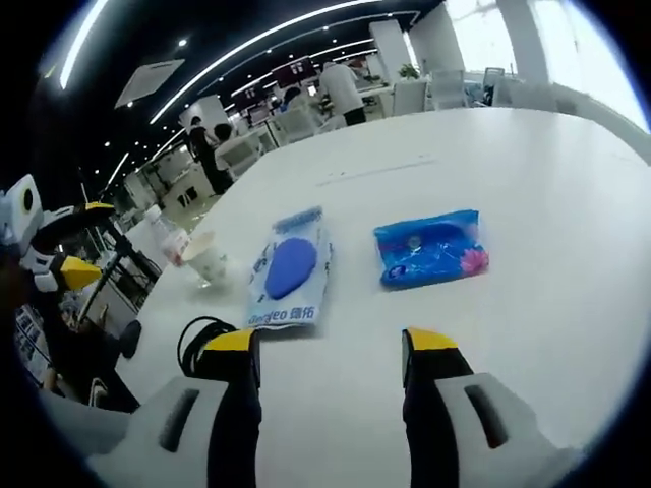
**Question:** At what distance from the camera does the spot at (166, 241) appear? Tell me briefly.
**Answer:** Roughly 29 cm from the viewpoint.

**Question:** Camera-to-blue tissue pack at (429, 249) range? Tell me briefly.
**Answer:** Close to 23 cm.

**Question:** From the camera, how far is the spot at (279, 386)? Tell me briefly.
**Answer:** 18 cm.

**Question:** Say the depth of the spot at (184, 203). Answer in a sentence.
**Answer:** I'd say 428 cm.

**Question:** Roughly how far is the blue tissue pack at (429, 249) from the spot at (166, 241) in the actual scene? Answer in a sentence.
**Answer:** The distance is about 40 cm.

**Question:** Not the pixel distance, the real one: how far is the spot at (201, 184) from the spot at (279, 386)? Tell me briefly.
**Answer:** 482 cm or so.

